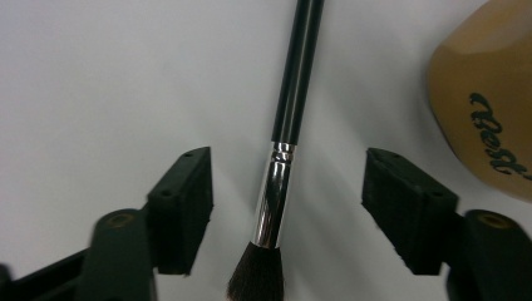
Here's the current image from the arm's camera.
From where the picture was taken, the silver ferrule at (x=276, y=181) is about five inches away.
The span of the silver ferrule at (x=276, y=181) along its longest direction is two inches.
The photo places the makeup brush at (x=257, y=279) at a depth of five inches.
